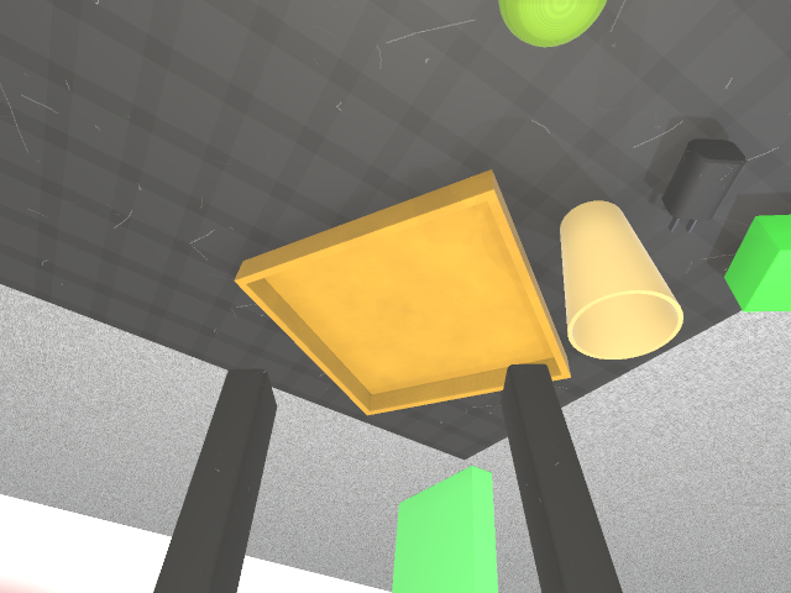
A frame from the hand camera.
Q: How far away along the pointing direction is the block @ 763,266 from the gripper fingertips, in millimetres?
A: 194mm.
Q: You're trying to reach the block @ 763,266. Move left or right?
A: Right.
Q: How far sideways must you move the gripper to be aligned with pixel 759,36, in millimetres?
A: Right 220mm.
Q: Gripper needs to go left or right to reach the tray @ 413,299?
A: Right.
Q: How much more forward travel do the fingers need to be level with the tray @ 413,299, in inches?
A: 10.3in.
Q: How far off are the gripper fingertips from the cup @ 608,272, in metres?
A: 0.219m.
